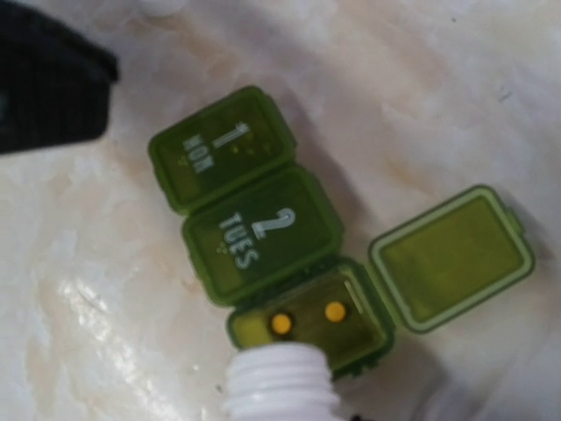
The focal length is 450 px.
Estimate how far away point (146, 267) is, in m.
0.150
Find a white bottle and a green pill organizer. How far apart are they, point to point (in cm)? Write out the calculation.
White bottle: pixel (279, 381), depth ≈ 8.4 cm
Green pill organizer: pixel (264, 228), depth ≈ 12.1 cm
Difference in the image plane ≈ 2.9 cm
Depth difference = 12.1 − 8.4 = 3.7 cm
Total distance = √(difference in the image plane² + depth difference²) = √(2.9² + 3.7²) = 4.7 cm
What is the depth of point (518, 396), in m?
0.119
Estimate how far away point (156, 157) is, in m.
0.132
